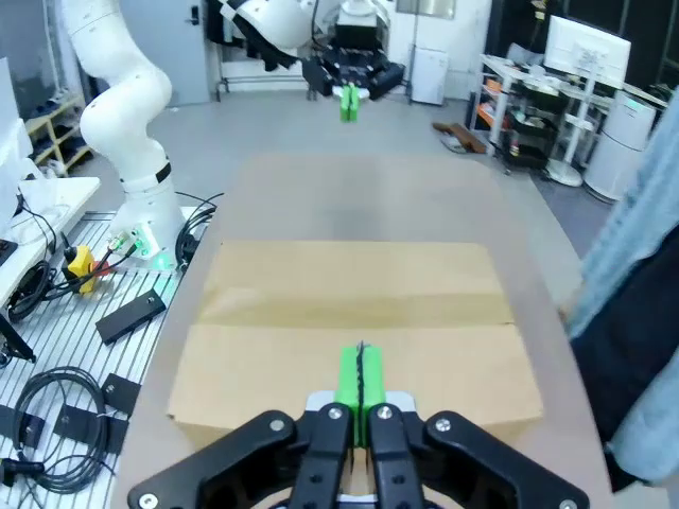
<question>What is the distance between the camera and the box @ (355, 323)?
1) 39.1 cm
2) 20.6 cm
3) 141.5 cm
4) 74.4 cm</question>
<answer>1) 39.1 cm</answer>
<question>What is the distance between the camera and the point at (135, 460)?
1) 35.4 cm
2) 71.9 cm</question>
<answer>1) 35.4 cm</answer>
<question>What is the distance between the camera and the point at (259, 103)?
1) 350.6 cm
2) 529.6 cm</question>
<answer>1) 350.6 cm</answer>
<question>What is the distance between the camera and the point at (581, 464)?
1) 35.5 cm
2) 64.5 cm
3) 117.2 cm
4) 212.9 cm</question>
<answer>1) 35.5 cm</answer>
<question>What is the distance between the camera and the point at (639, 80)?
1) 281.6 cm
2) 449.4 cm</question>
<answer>1) 281.6 cm</answer>
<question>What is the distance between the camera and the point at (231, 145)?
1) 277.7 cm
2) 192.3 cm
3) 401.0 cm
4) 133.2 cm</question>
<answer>1) 277.7 cm</answer>
